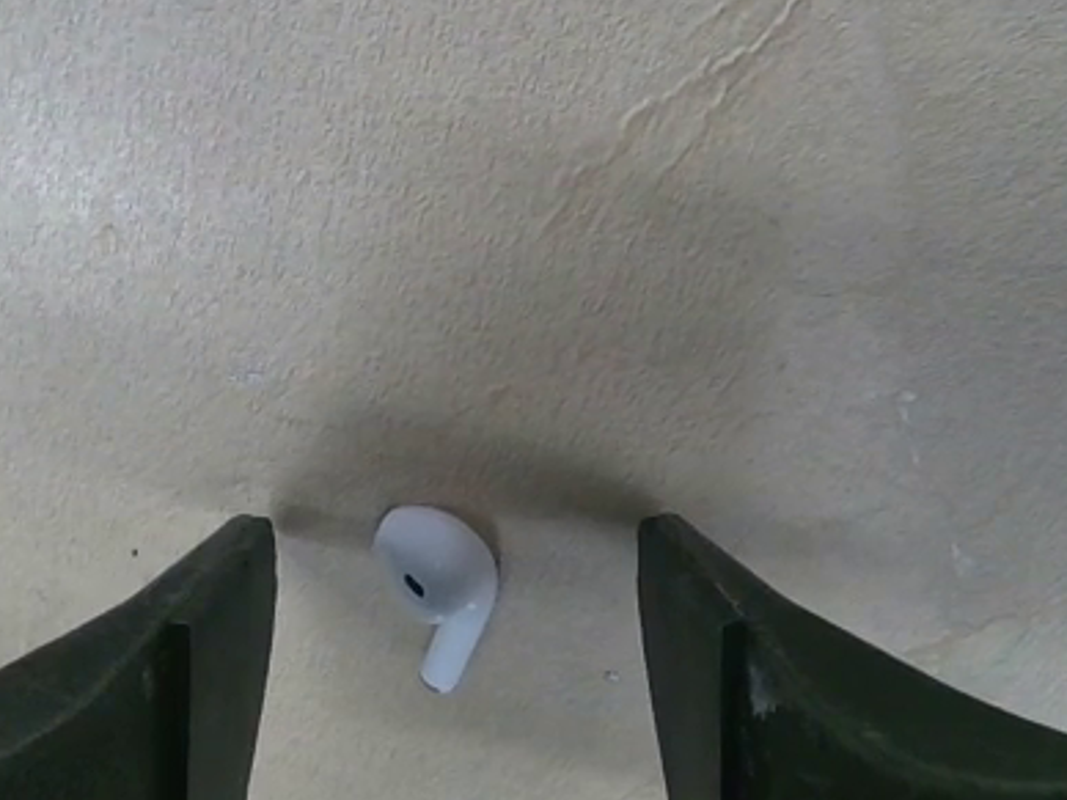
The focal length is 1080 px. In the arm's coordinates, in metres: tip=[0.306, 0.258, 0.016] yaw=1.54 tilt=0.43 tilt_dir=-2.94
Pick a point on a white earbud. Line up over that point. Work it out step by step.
White earbud: at (435, 559)
Spot straight below the gripper: (455, 534)
Gap right in the image ~ -0.002 m
Gap up in the image ~ -0.004 m
Image right, in the arm's axes = (cos(yaw), sin(yaw)) = (cos(1.54), sin(1.54)) = (0.031, 1.000)
Image up, in the arm's axes = (-sin(yaw), cos(yaw)) = (-1.000, 0.031)
Move = gap right * image right + gap up * image up = -0.002 * (0.031, 1.000) + (-0.004) * (-1.000, 0.031) = (0.004, -0.002) m
New position = tip + move = (0.306, 0.258) + (0.004, -0.002) = (0.310, 0.256) m
Length of the move = sqrt(0.004**2 + (-0.002)**2) = 0.004 m
Lined up to begin with (within 0.02 m)? 0.004 < 0.02, so yes
